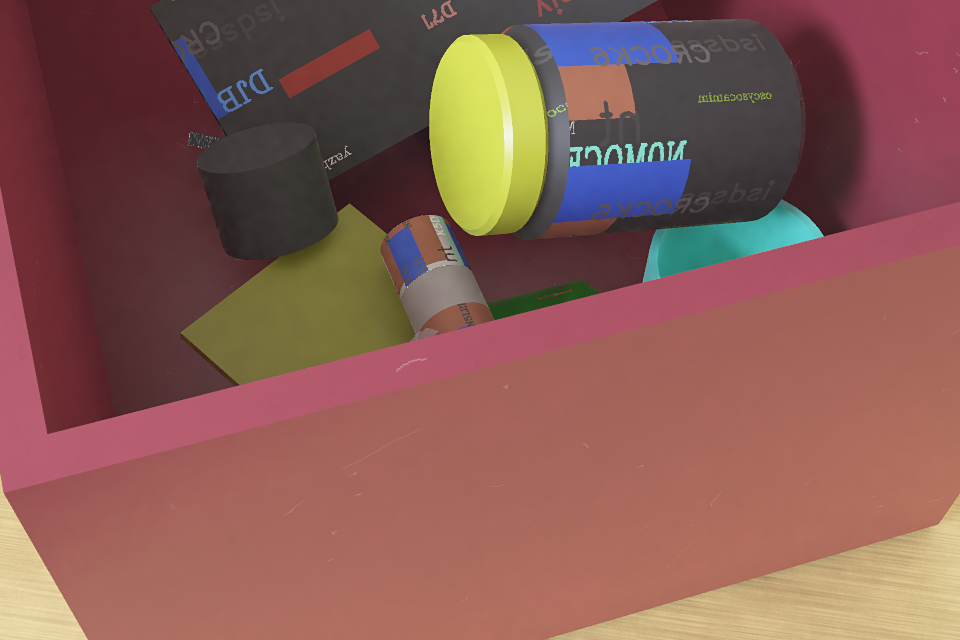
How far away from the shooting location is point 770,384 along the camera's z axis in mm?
437

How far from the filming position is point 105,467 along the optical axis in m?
0.36

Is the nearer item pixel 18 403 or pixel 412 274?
pixel 18 403

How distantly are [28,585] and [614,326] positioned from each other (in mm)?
295

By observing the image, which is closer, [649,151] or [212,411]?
[212,411]

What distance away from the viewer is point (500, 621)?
539mm

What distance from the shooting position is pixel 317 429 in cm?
37.8

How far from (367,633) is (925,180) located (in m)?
0.23

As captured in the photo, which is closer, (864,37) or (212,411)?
(212,411)

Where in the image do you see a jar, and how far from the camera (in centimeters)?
(614, 127), 49.1 centimeters

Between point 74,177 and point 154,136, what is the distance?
38mm

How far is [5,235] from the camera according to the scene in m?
0.39

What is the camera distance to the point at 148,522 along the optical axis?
0.39 meters

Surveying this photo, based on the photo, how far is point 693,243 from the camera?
1.965 ft

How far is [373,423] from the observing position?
1.260 feet

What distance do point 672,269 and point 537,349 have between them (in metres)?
0.24

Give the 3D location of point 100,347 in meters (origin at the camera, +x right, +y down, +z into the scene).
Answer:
(-0.149, 0.011, 0.622)

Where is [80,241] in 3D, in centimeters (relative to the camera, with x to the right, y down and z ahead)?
(-16.4, -3.2, 64.9)
